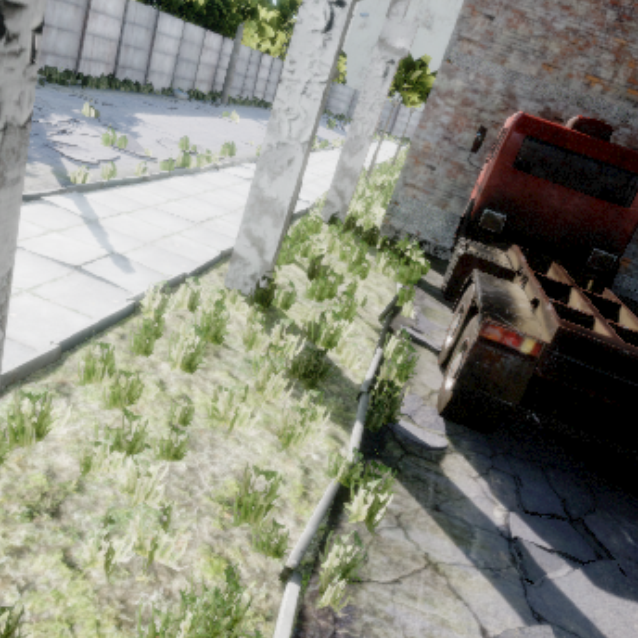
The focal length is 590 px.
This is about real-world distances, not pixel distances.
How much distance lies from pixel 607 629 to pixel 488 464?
6.77 ft

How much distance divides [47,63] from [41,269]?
1942 cm

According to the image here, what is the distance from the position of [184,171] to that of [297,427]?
11119 millimetres

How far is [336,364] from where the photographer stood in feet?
24.7

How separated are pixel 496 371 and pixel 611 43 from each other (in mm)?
10994

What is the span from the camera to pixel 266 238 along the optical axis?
8463 mm

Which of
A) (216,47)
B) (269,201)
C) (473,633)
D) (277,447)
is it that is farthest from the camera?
(216,47)

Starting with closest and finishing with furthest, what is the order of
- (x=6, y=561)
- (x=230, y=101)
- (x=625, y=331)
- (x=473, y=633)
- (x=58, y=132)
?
1. (x=6, y=561)
2. (x=473, y=633)
3. (x=625, y=331)
4. (x=58, y=132)
5. (x=230, y=101)

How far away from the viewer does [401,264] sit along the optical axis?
1260 cm

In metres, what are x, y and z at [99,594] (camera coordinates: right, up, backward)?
(-1.31, -1.64, -3.46)

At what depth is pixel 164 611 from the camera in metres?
3.49

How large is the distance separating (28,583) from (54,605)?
22 centimetres

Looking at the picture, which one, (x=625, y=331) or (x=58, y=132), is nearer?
(x=625, y=331)

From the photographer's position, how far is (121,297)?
288 inches

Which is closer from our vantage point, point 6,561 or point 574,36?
point 6,561

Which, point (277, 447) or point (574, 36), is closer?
point (277, 447)

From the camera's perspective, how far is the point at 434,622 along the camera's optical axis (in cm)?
410

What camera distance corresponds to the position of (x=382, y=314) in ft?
31.2

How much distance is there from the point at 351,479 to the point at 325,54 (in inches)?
211

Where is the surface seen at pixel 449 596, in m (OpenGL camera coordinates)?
(0.98, -2.08, -4.38)

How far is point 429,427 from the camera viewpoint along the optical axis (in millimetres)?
6766

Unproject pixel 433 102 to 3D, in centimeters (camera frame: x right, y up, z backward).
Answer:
(277, 524, -1472)

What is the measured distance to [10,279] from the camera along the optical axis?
9.18 ft
